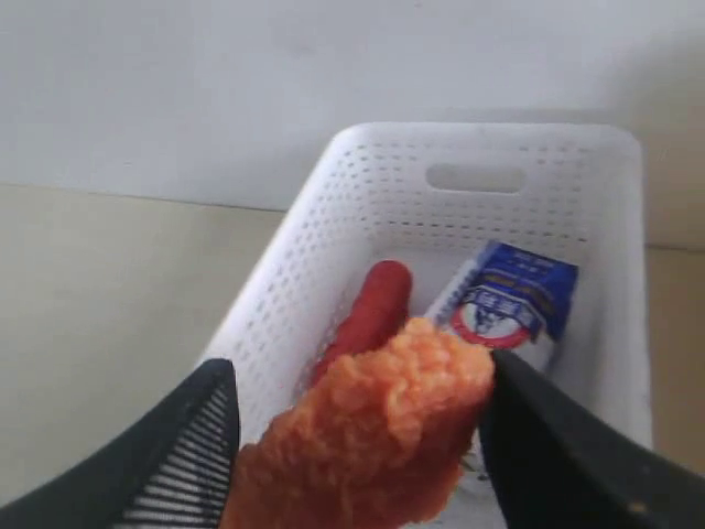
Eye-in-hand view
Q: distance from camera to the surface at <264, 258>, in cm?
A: 23.1 centimetres
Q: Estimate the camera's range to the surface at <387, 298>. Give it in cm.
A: 28.1 centimetres
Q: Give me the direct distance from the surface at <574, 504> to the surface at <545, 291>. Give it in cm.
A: 17.6 centimetres
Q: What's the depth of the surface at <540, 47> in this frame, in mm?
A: 253 millimetres
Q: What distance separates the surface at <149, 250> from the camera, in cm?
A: 39.5 centimetres
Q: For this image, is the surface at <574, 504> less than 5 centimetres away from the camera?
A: no
